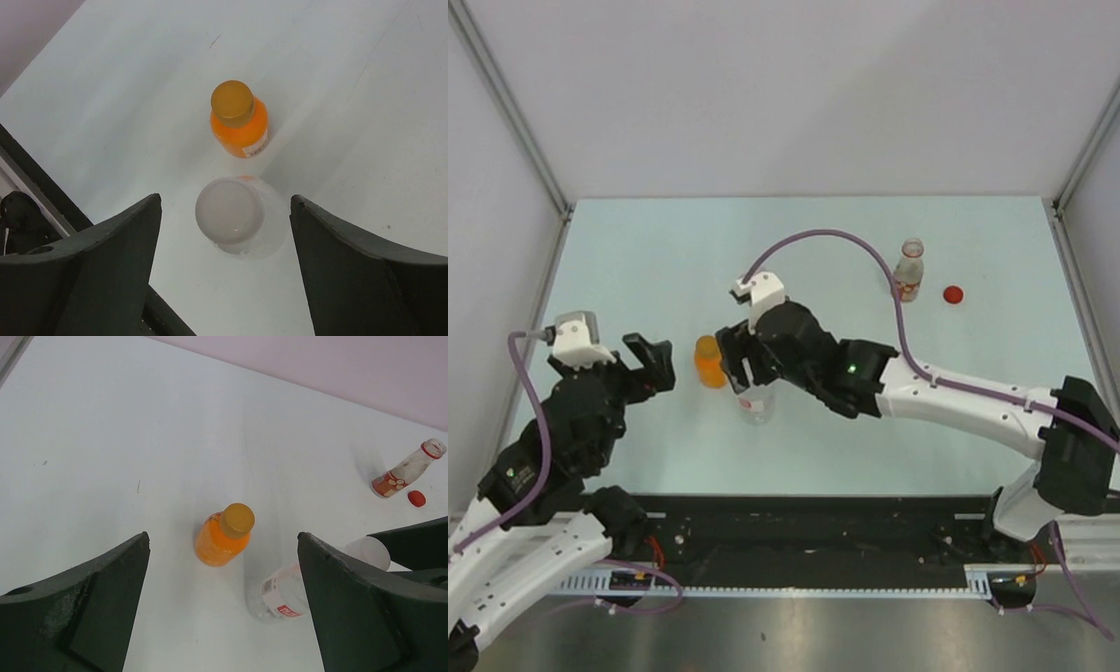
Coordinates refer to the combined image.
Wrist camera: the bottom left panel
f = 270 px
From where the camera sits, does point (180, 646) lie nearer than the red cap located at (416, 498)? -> yes
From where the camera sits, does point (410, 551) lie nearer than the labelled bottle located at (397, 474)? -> yes
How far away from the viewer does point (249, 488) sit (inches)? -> approx. 19.7 inches
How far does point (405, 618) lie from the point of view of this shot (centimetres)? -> approx. 6.0 centimetres
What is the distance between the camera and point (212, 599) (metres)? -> approx. 0.390 metres
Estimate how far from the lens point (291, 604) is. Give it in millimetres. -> approx. 300 millimetres
